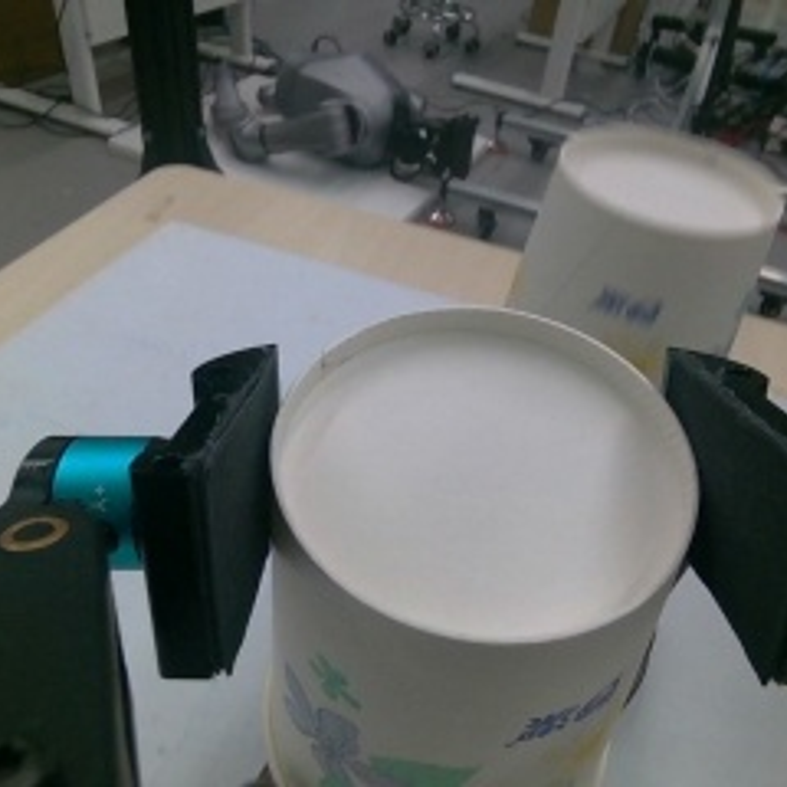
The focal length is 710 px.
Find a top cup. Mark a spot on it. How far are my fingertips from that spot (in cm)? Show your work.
Where the fingertips would meet: at (467, 440), depth ~ 11.4 cm
Top cup: at (483, 477), depth ~ 8.4 cm
Ahead = object depth - fingertip depth = 8.4 - 11.4 = -3.0 cm
Right of the fingertips ~ -0.1 cm
Down from the fingertips ~ 0.2 cm
Distance = sqrt(ahead**2 + right**2 + down**2) = sqrt((-3.0)**2 + (-0.1)**2 + 0.2**2) = 3.0 cm
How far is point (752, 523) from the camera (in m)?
0.08
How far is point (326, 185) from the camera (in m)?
1.82
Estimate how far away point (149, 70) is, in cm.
116.1
